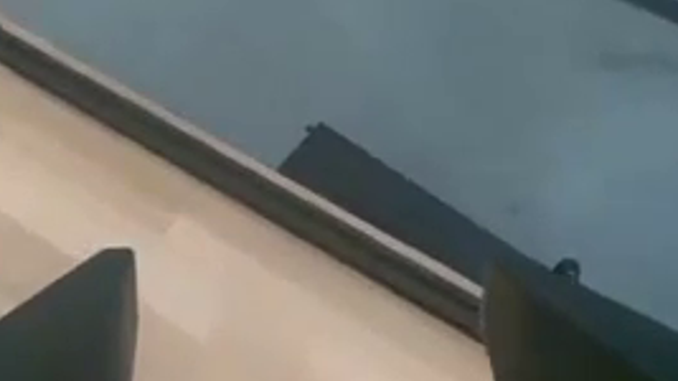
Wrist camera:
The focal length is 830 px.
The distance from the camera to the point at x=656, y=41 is 1.77 metres.
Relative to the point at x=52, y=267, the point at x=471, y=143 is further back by 1.06 metres.
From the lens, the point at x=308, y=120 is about 1.61 metres away.
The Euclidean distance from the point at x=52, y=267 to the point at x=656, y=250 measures 1.24 metres.
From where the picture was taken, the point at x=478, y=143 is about 1.62 metres away.
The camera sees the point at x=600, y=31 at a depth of 1.77 metres.
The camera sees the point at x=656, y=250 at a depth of 1.54 metres.
